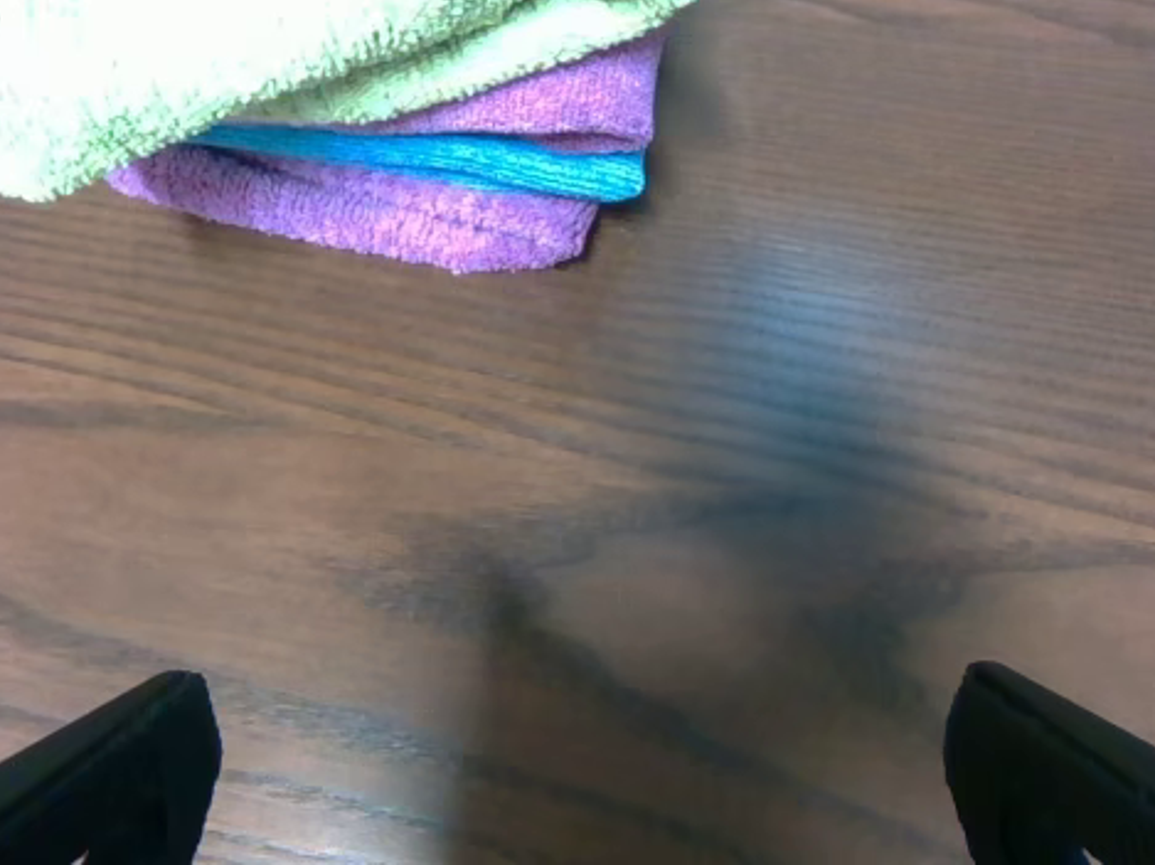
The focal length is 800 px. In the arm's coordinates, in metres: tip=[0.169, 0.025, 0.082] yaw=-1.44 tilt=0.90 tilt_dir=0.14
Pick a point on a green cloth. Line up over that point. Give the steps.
Green cloth: pixel (82, 67)
Spot straight below the gripper: (563, 751)
Offset right in the image ≈ -0.100 m
Offset up in the image ≈ 0.123 m
Image right, in the arm's axes = (cos(yaw), sin(yaw)) = (cos(-1.44), sin(-1.44)) = (0.130, -0.991)
Image up, in the arm's axes = (-sin(yaw), cos(yaw)) = (0.991, 0.130)
Move = offset right × image right + offset up × image up = -0.100 × (0.130, -0.991) + 0.123 × (0.991, 0.130) = (0.109, 0.115) m
New position = tip + move = (0.169, 0.025) + (0.109, 0.115) = (0.278, 0.140) m
Length of the move = √(0.109² + 0.115²) = 0.158 m
Already lined up (within 0.02 m)? 0.158 ≥ 0.02, so no
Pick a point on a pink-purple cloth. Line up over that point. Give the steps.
Pink-purple cloth: pixel (346, 208)
Spot straight below the gripper: (563, 751)
Offset right in the image ≈ -0.066 m
Offset up in the image ≈ 0.147 m
Image right, in the arm's axes = (cos(yaw), sin(yaw)) = (cos(-1.44), sin(-1.44)) = (0.130, -0.991)
Image up, in the arm's axes = (-sin(yaw), cos(yaw)) = (0.991, 0.130)
Move = offset right × image right + offset up × image up = -0.066 × (0.130, -0.991) + 0.147 × (0.991, 0.130) = (0.137, 0.085) m
New position = tip + move = (0.169, 0.025) + (0.137, 0.085) = (0.306, 0.110) m
Length of the move = √(0.137² + 0.085²) = 0.161 m
Already lined up (within 0.02 m)? 0.161 ≥ 0.02, so no
